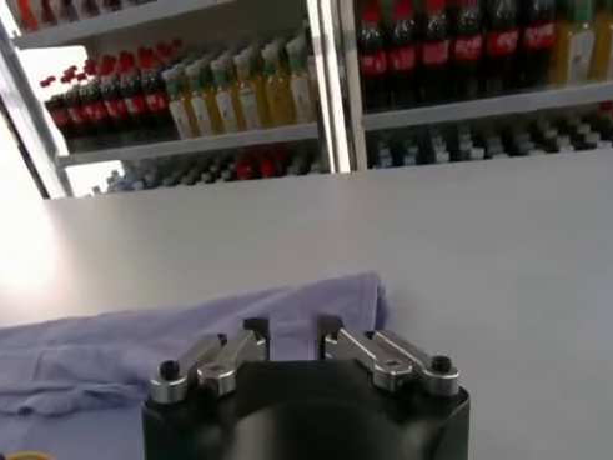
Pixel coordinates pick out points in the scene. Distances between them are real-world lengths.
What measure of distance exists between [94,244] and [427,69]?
0.839 metres

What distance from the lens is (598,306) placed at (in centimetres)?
31.3

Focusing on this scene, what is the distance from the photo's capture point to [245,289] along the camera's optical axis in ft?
1.314

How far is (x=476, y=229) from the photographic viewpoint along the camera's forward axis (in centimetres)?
42.1

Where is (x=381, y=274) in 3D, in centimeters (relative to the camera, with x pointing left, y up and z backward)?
(-6.8, -4.1, -38.6)

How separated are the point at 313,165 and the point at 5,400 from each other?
3.340 feet

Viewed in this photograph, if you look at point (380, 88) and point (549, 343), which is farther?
point (380, 88)

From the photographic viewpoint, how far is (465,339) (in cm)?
30.7

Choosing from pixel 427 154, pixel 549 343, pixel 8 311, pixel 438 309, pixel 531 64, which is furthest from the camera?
pixel 427 154

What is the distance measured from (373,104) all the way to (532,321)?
856 mm

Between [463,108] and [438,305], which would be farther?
[463,108]

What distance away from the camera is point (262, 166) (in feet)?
4.076

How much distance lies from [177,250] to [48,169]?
214.9 centimetres

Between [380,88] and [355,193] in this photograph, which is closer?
[355,193]

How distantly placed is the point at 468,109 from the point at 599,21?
29.1 cm

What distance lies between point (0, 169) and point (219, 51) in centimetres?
180.3

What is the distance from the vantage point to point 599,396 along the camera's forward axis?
254mm

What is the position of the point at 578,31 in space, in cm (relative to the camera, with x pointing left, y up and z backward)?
(-57.4, 41.8, -91.1)

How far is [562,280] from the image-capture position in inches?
13.45

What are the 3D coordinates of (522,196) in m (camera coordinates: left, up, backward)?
(-0.231, 0.035, -0.458)

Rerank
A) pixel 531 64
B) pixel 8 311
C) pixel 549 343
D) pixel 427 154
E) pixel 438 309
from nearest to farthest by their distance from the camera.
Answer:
pixel 549 343 → pixel 438 309 → pixel 8 311 → pixel 531 64 → pixel 427 154

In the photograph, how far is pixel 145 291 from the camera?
0.426 metres

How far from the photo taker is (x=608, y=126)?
3.482 feet
